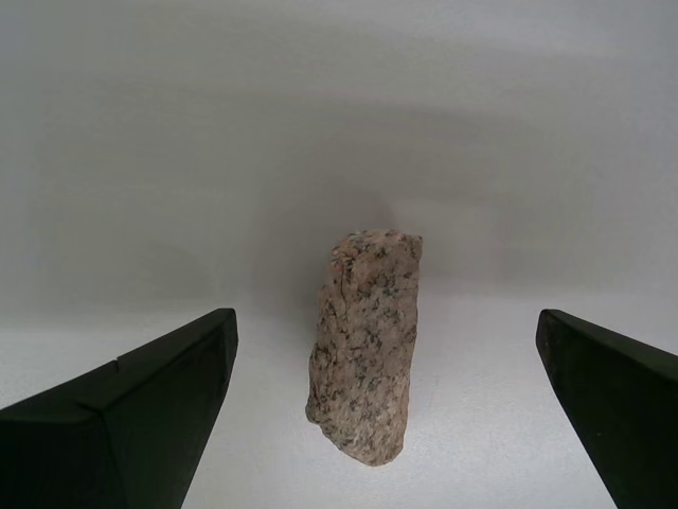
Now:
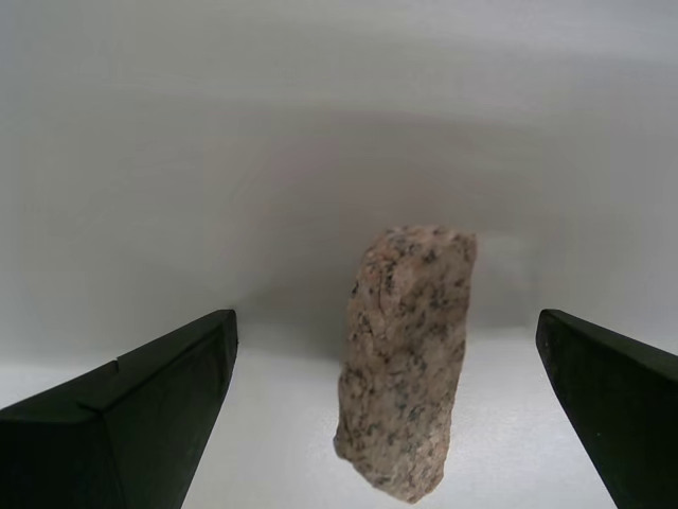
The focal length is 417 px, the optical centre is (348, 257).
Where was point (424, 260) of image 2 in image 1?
[376, 256]
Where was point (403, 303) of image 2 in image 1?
[359, 290]
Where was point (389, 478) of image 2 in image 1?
[352, 440]
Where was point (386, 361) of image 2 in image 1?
[346, 337]
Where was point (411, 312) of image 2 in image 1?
[367, 297]
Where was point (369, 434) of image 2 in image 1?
[333, 399]
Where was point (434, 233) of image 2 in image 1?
[386, 235]
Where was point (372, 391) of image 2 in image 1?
[335, 363]
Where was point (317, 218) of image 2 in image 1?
[293, 225]
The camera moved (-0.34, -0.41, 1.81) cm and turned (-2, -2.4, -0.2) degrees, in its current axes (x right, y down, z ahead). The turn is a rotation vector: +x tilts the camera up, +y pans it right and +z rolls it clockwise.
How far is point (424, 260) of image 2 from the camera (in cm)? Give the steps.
Match in image 1: (376, 256)
Lens distortion: small
Corrected for the turn = (376, 256) rotated by (2, 2.4, 0.2) degrees = (394, 242)
Parallax in x = 394 - 424 = -30 px
Pixels from centre = 394 - 348 = 46 px
Depth = (focal length * move right - pixels from centre * move ahead) / parallax = (417 * (-0.34) - 46 * 1.81) / (-30) = (-141.78 - 83.26) / (-30) = -225.04 / (-30) = 7.5 cm
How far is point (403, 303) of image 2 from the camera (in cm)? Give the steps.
Match in image 1: (359, 290)
Lens distortion: small
Corrected for the turn = (359, 290) rotated by (2, 2.4, 0.2) degrees = (376, 276)
Parallax in x = 376 - 403 = -27 px
Pixels from centre = 376 - 348 = 28 px
Depth = (focal length * move right - pixels from centre * move ahead) / parallax = (417 * (-0.34) - 28 * 1.81) / (-27) = (-141.78 - 50.68) / (-27) = -192.46 / (-27) = 7.1 cm
